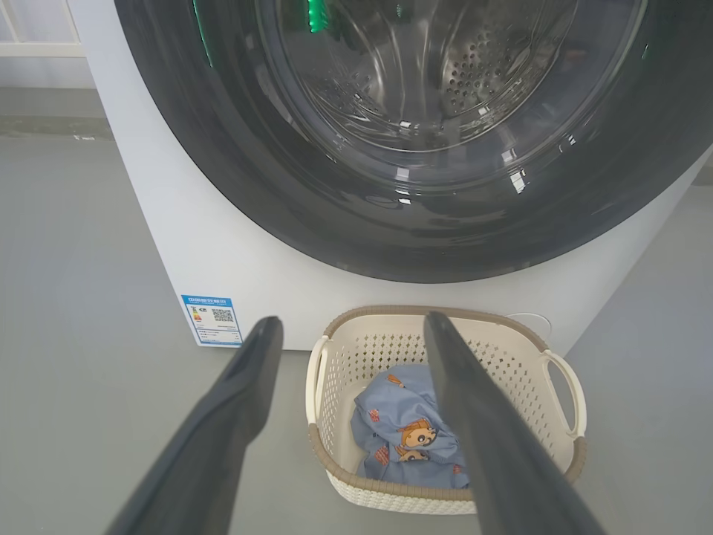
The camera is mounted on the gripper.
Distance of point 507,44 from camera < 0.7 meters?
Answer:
Yes.
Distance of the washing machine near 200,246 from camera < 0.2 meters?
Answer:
No.
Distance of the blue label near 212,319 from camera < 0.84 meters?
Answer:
Yes.
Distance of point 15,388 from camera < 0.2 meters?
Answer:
No.
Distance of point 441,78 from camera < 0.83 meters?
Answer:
Yes.
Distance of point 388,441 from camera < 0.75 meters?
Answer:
Yes.
